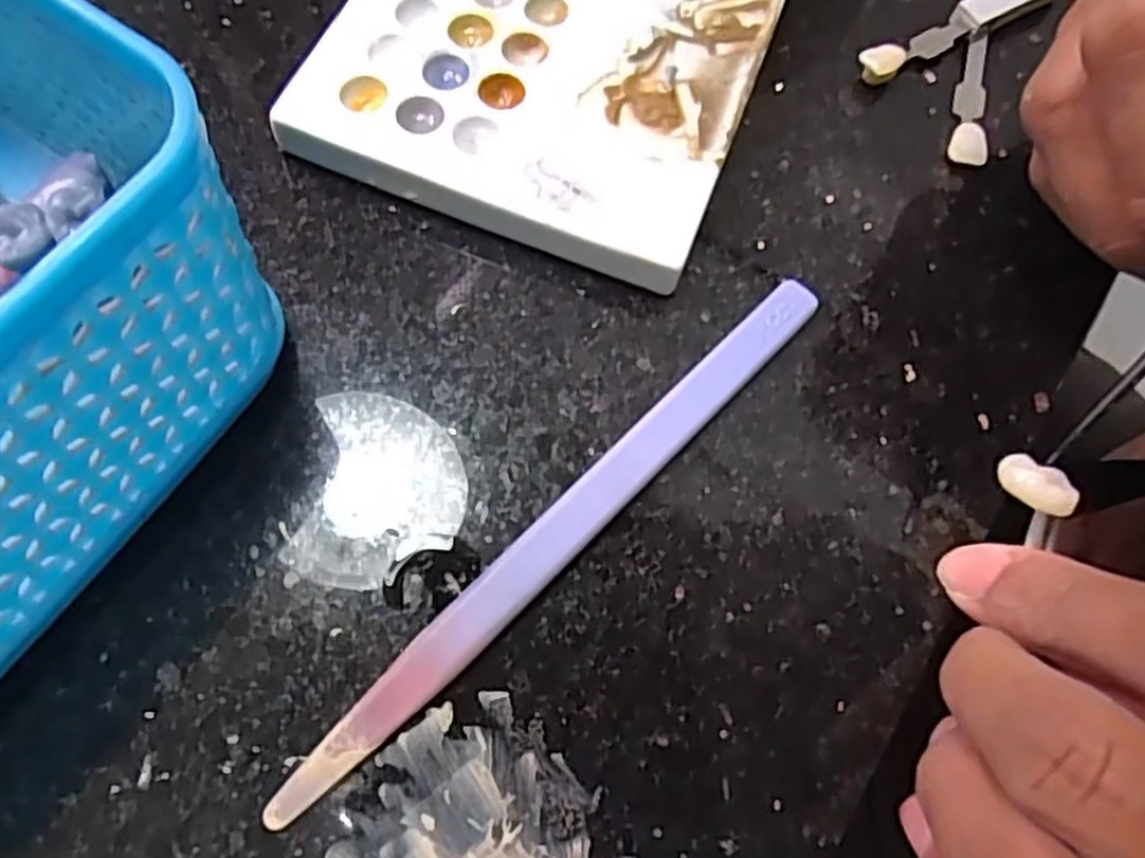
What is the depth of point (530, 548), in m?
0.149
